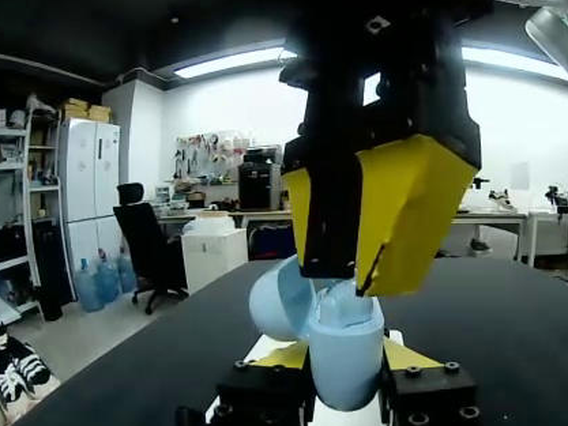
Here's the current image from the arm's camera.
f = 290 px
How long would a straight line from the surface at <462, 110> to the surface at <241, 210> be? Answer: I'd say 2.87 meters.
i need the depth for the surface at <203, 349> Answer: About 0.30 meters from the camera.
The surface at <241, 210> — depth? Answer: 2.89 meters or so.
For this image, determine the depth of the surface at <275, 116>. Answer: I'd estimate 3.21 meters.
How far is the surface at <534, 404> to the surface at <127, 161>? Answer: It comes to 3.84 meters.
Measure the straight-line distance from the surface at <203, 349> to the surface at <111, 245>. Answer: Estimated: 3.34 meters.
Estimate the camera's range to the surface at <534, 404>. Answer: Maybe 0.12 meters.
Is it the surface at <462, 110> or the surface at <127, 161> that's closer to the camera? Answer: That would be the surface at <462, 110>.
